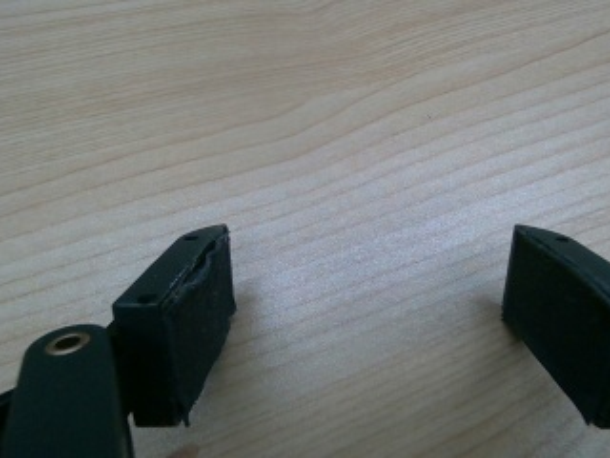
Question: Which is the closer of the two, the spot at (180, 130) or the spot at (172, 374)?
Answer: Looking at the spot at (180, 130) and the spot at (172, 374), the camera sits closer to the spot at (172, 374).

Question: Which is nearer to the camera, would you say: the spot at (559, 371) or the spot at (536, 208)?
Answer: For the spot at (559, 371) versus the spot at (536, 208), closer to the camera is the spot at (559, 371).

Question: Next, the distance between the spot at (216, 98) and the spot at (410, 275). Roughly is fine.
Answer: The distance from the spot at (216, 98) to the spot at (410, 275) is 9 cm.

